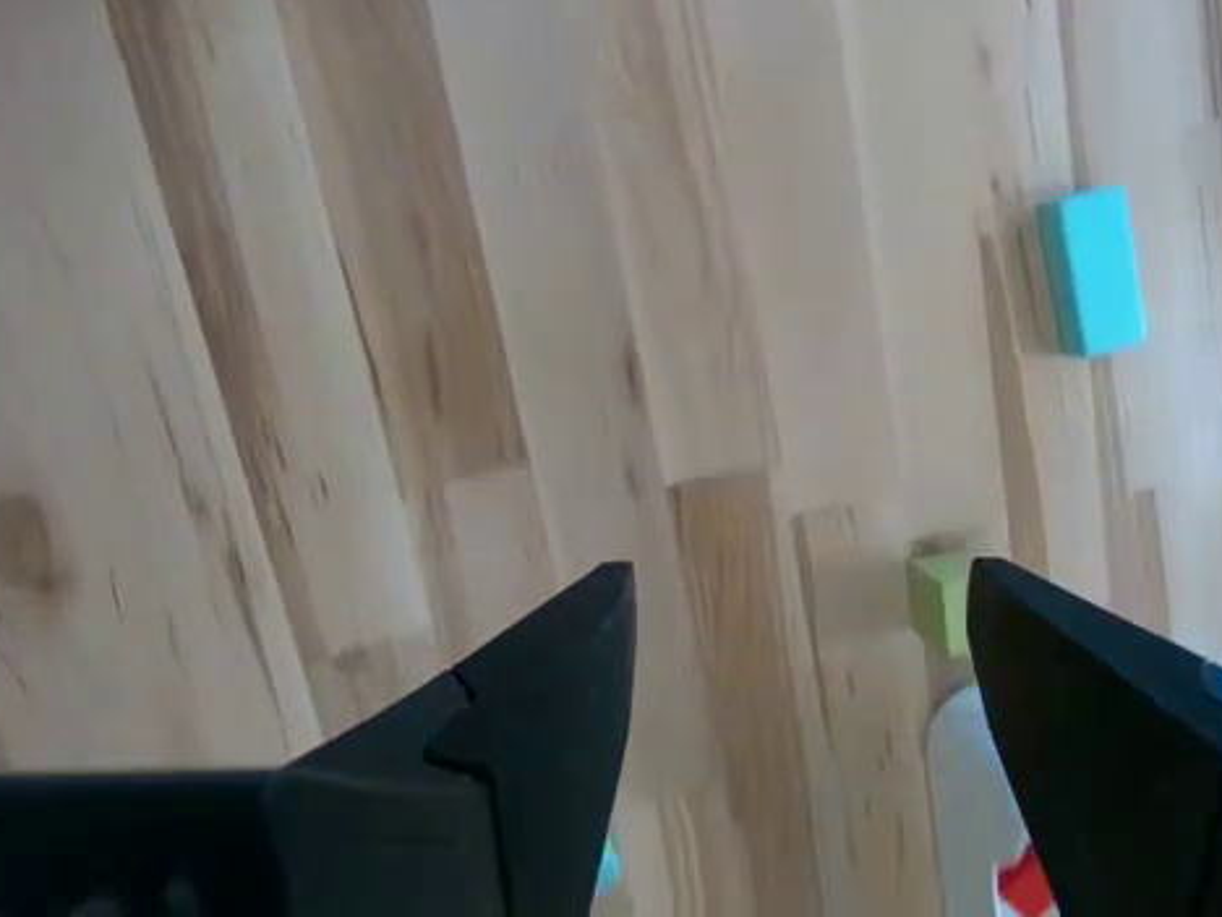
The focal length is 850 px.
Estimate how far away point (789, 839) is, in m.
0.36
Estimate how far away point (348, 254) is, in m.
0.27
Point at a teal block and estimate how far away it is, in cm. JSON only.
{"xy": [1090, 249], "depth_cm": 32.5}
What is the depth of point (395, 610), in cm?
29.6
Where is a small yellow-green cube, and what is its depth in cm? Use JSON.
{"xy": [938, 573], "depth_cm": 32.8}
